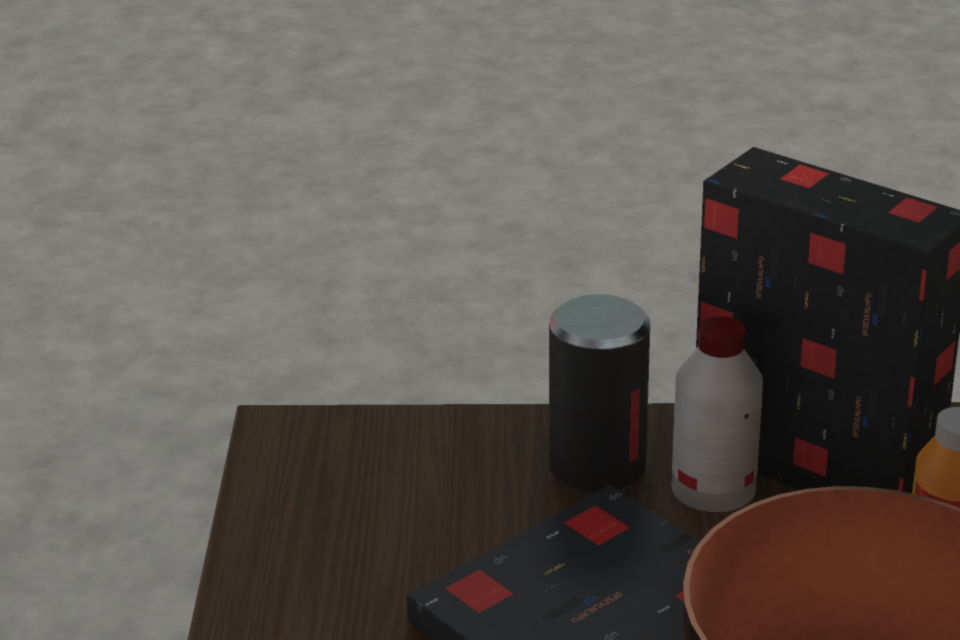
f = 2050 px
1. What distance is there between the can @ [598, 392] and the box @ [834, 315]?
0.16 m
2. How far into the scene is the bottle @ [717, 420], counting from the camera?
1.32 m
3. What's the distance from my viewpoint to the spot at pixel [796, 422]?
1.35 m
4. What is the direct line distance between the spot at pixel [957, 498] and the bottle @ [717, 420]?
0.16 m
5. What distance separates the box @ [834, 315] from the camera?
1.29 m
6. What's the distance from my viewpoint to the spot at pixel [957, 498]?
1.26 m
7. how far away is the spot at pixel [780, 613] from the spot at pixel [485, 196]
2.36 m
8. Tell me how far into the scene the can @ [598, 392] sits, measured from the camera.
1.33 m
